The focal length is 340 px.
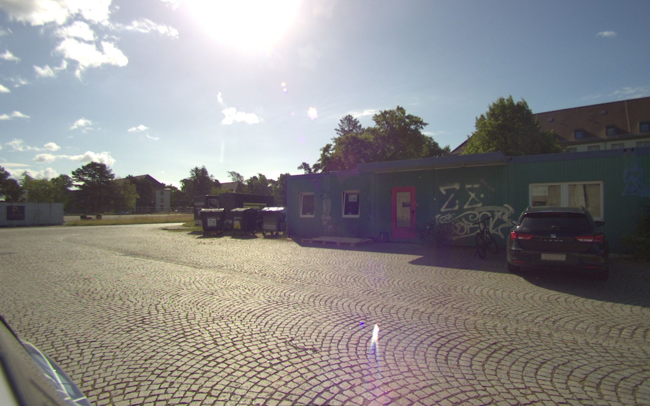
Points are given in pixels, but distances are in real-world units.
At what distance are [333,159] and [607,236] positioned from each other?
34.9 m

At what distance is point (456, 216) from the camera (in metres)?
12.1

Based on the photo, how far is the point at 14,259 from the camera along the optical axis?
430 inches

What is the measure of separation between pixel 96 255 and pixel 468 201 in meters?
13.4

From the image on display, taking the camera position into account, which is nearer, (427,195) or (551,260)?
(551,260)

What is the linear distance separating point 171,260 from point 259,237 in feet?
26.8

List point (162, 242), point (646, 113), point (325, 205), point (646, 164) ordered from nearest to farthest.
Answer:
1. point (646, 164)
2. point (325, 205)
3. point (162, 242)
4. point (646, 113)

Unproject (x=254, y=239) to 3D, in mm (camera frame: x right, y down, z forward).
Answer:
(-3459, 1900, 17819)

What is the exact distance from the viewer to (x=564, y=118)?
203 ft

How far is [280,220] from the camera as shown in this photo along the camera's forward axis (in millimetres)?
17539

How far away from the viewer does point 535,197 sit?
1078cm

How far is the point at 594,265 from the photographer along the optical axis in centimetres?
595

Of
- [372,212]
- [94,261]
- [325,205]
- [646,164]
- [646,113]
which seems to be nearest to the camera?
[646,164]

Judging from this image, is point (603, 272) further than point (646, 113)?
No

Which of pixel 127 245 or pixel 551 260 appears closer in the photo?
pixel 551 260

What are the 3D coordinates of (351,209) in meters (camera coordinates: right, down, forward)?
(1.71, 0.40, 18.18)

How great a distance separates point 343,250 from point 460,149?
64.5 m

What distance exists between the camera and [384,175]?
45.1ft

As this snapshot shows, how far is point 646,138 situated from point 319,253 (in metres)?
62.6

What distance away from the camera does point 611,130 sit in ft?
175

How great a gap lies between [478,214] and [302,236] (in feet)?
25.8

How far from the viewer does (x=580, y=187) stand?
1020 cm

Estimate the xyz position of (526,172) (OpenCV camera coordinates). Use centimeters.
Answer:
(662, -91, 1084)
